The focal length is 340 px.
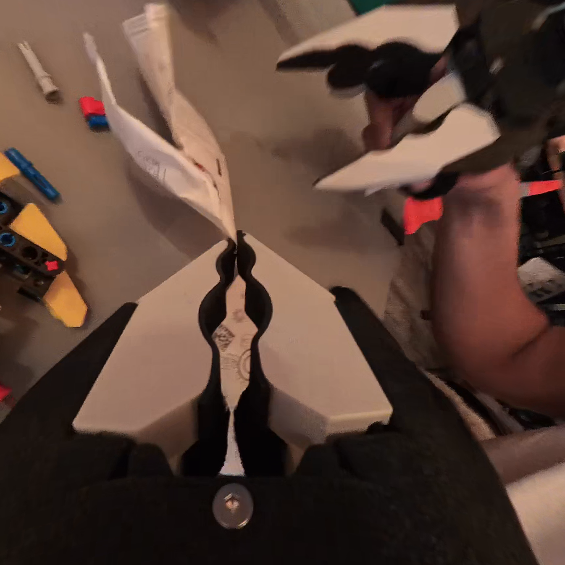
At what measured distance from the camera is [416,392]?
0.076 m

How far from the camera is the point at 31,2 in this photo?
140mm

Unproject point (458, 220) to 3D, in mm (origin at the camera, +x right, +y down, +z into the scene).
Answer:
(140, -52, 294)

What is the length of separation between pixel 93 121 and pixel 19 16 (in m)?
0.054

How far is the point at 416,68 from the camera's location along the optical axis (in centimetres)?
20.3

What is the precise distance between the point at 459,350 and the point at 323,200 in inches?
8.03

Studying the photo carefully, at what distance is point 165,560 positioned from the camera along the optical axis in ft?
0.145

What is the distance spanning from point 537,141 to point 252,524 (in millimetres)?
238

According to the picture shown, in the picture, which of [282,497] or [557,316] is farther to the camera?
[557,316]

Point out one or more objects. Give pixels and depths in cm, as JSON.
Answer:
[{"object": "torn white paper parts bag", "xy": [169, 151], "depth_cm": 10.9}, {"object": "grey pin", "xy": [38, 77], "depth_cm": 13.4}]

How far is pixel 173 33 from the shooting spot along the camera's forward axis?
0.662ft

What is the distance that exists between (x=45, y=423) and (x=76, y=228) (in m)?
0.106

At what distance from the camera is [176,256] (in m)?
0.177

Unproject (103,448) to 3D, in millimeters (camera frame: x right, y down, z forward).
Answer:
(-32, 30, 58)

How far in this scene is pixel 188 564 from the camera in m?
0.044

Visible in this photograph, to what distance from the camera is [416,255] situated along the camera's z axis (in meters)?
2.327
